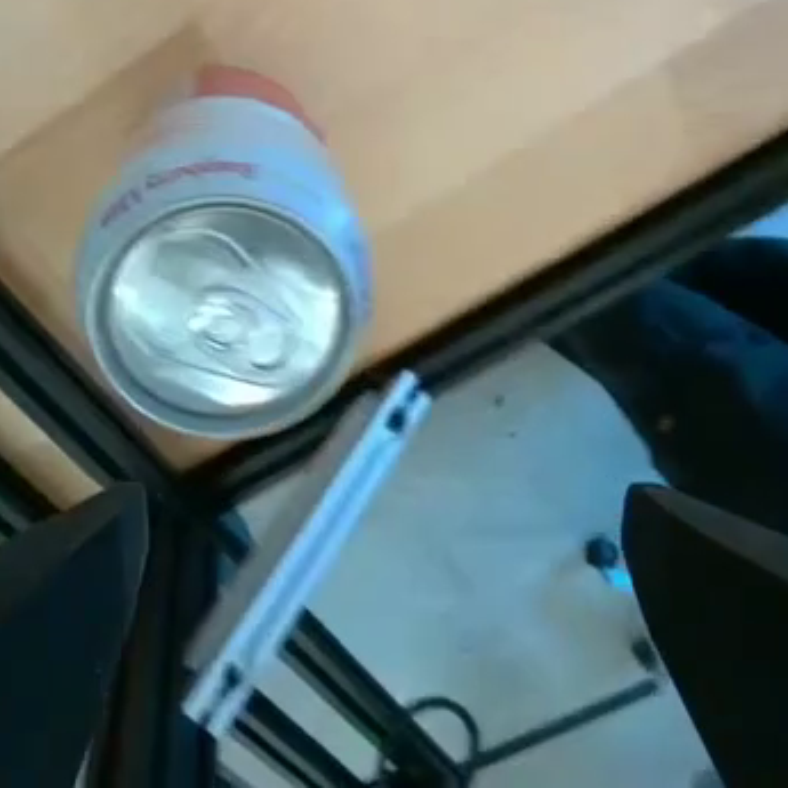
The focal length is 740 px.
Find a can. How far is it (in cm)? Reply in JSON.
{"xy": [224, 252], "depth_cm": 15.1}
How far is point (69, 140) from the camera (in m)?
0.251
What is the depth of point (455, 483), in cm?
123.1
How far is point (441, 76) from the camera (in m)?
0.252
